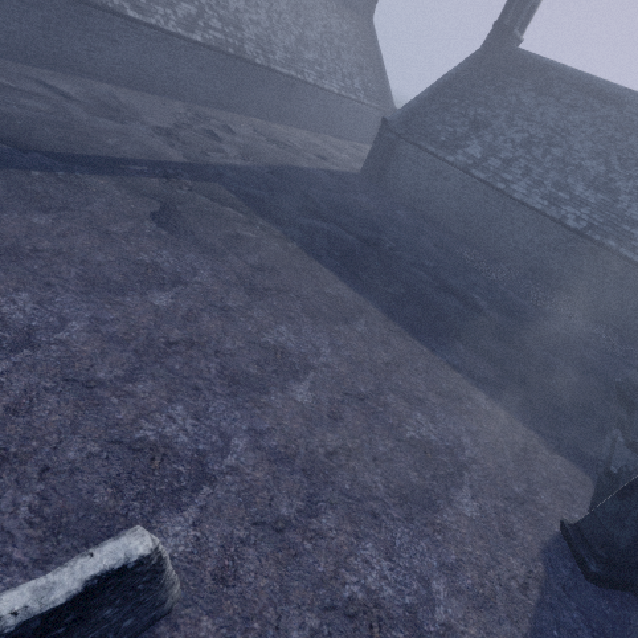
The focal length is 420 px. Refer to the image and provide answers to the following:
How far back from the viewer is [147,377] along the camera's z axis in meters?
6.53

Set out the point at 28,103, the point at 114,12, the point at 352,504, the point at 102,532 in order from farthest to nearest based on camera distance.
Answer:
the point at 114,12 → the point at 28,103 → the point at 352,504 → the point at 102,532

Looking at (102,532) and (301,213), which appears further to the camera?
(301,213)

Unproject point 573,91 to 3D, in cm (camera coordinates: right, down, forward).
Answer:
(1346, -1199, 2298)

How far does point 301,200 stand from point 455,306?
7287mm

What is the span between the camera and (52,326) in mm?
6609

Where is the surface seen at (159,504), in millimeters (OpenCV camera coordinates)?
(-1929, 2247, 5024)

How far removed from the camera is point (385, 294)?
12.7m

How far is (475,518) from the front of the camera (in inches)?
271

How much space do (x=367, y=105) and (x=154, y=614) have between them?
120ft

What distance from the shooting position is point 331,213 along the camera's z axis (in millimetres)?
16996

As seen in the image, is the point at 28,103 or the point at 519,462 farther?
the point at 28,103

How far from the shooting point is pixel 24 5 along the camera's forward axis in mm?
16502

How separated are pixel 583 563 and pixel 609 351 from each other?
12500mm

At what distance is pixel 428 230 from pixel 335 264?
944 cm

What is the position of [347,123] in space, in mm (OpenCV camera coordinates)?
(2223, -15510, 34049)

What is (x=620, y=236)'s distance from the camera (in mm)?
18751

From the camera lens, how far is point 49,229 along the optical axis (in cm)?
866

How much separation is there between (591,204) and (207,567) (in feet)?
71.5

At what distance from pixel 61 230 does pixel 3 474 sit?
5822 millimetres

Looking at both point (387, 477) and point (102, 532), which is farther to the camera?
point (387, 477)

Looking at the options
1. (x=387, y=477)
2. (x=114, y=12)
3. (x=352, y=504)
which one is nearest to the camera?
(x=352, y=504)

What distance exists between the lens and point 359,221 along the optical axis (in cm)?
1760
